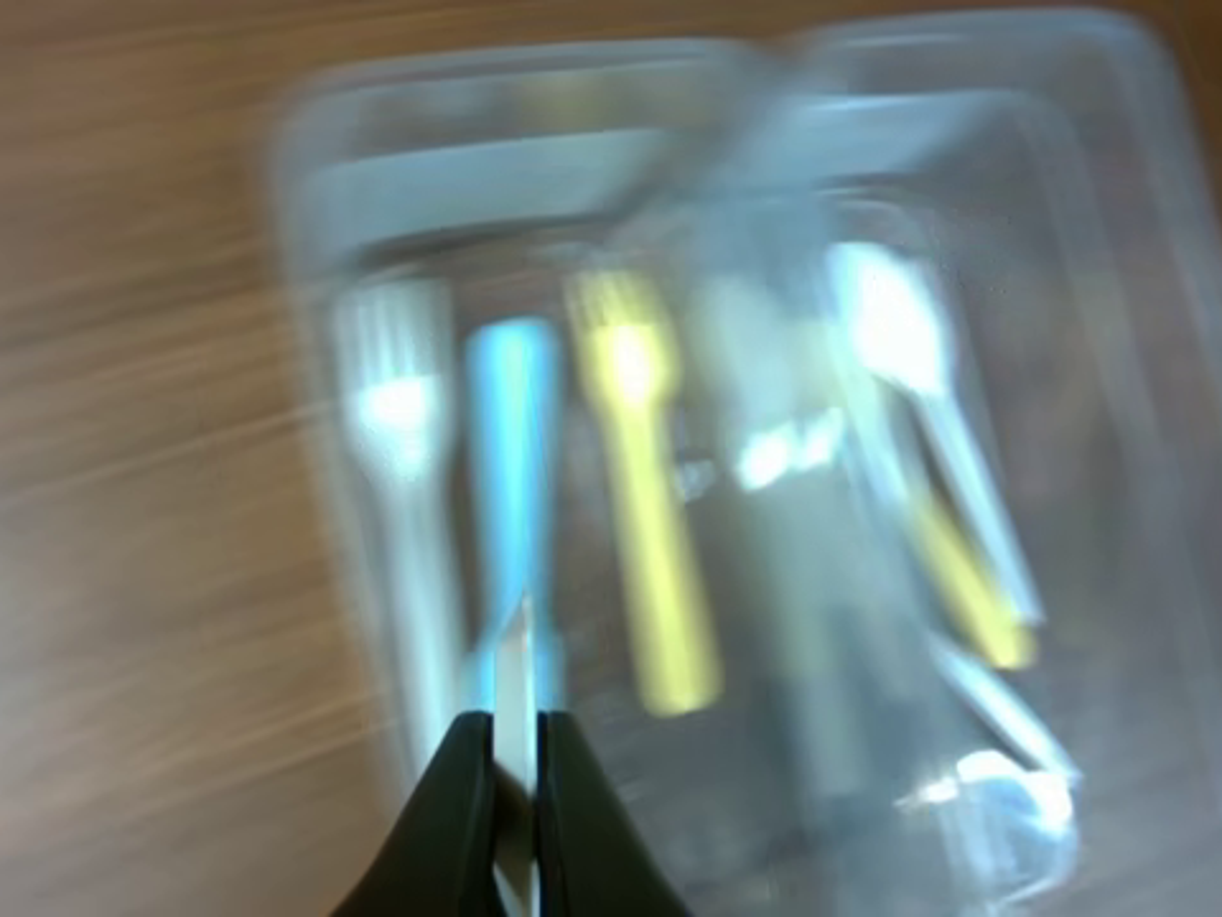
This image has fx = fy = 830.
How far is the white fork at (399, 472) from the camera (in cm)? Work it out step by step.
Physical size ≈ 16.2 cm
Endpoints: (392, 278), (411, 752)
Size in pixels = sqrt((411 - 392)^2 + (752 - 278)^2) = 474 px
Depth = focal length * physical size / size in pixels = 830 * 16.2 / 474 = 28.4 cm
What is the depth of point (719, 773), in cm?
29.9
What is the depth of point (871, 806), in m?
0.312
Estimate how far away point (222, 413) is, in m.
0.272
